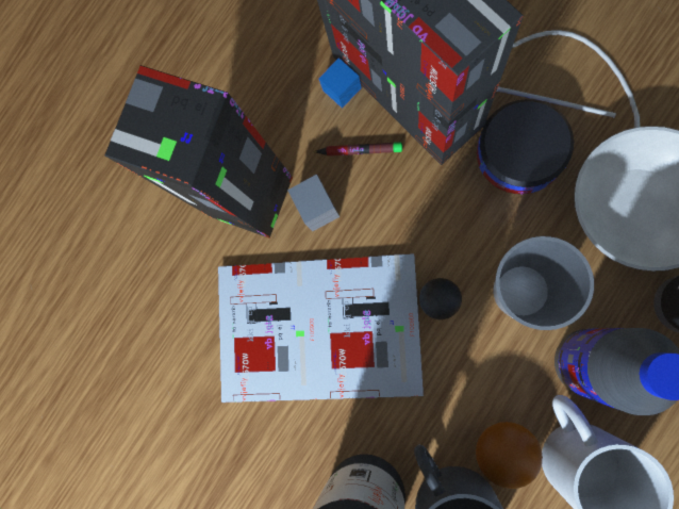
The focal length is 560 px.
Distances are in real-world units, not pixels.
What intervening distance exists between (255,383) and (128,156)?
26.7 cm

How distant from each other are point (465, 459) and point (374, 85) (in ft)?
1.217

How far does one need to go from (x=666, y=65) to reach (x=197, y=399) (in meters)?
0.572

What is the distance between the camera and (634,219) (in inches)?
21.00

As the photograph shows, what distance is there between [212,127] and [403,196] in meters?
0.246

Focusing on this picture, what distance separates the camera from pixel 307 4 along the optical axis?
611mm

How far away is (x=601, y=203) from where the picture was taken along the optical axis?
53.9cm

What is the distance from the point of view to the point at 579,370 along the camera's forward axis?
0.450 metres

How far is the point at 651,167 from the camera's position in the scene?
0.536 metres

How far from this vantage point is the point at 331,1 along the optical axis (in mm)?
468

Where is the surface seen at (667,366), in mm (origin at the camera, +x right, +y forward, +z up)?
(211, 361, -73)

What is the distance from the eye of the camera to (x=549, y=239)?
0.454 meters

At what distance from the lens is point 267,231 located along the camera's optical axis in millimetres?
564

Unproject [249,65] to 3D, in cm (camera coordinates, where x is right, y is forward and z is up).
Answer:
(-9.8, 61.0, 20.5)

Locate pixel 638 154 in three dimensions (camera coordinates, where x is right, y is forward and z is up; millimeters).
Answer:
(281, 533, 93)

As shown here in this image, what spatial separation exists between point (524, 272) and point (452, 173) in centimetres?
12.0

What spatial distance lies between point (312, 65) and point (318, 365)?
0.316 meters

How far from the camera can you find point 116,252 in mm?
599
